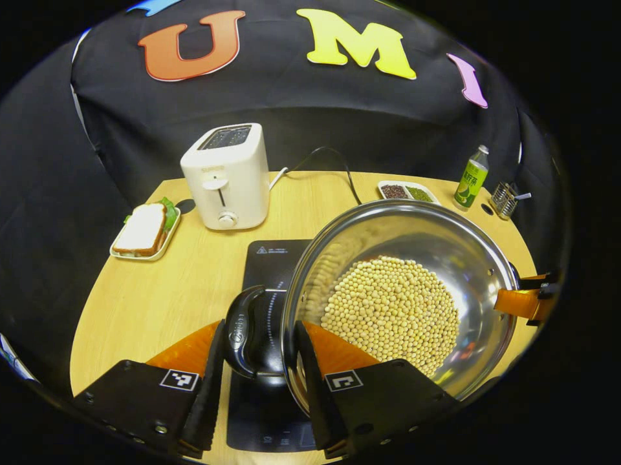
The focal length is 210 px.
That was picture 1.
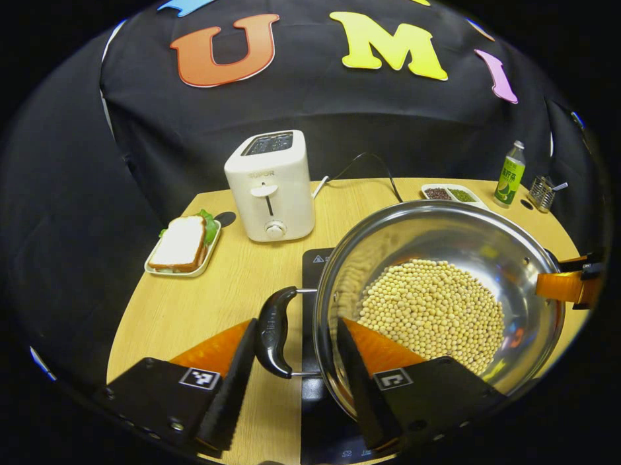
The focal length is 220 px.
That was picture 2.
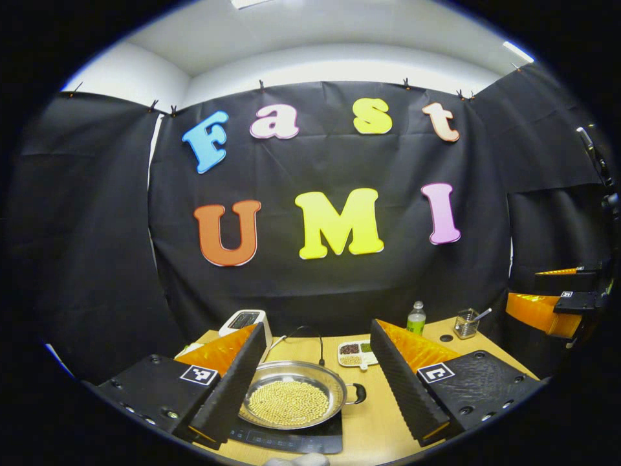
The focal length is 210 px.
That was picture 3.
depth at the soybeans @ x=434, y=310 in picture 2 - 16 cm
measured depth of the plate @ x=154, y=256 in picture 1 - 26 cm
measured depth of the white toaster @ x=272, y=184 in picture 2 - 27 cm
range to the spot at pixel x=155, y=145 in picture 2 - 43 cm
